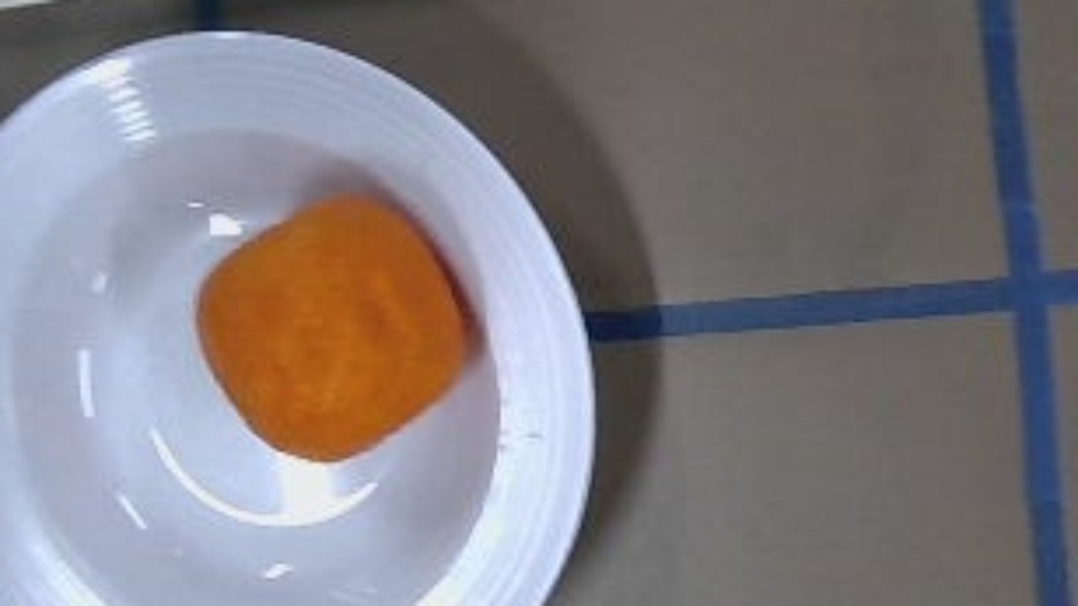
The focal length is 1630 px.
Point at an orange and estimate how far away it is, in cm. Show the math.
Position in the image: (330, 324)
Opposite edges: (229, 391), (442, 263)
Apparent size = sqrt((442 - 229)^2 + (391 - 263)^2) = 249 px
Actual size: about 7.0 cm
Distance from the camera = focal length * actual size / apparent size = 1630 * 7.0 / 249 = 45.8 cm
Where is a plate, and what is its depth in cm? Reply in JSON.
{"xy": [243, 597], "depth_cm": 52.1}
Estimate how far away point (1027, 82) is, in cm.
47.2
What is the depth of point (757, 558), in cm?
50.0
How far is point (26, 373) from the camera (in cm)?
52.2
